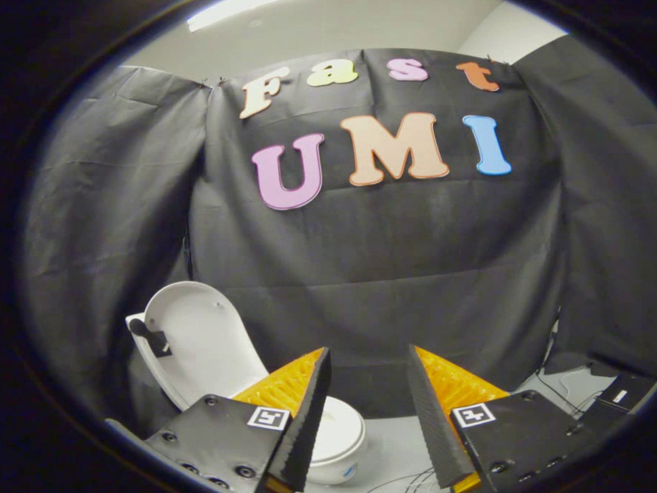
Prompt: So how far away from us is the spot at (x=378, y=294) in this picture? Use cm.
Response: Close to 72.9cm.

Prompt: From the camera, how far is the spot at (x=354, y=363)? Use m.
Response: I'd estimate 0.735m.

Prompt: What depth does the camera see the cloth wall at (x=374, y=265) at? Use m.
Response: 0.734m or so.

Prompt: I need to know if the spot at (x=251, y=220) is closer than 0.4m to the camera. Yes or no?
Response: no

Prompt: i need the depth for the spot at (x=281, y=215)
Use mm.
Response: Maybe 816mm.

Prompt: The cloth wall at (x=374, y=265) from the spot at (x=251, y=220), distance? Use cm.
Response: About 48.8cm, straight-line.

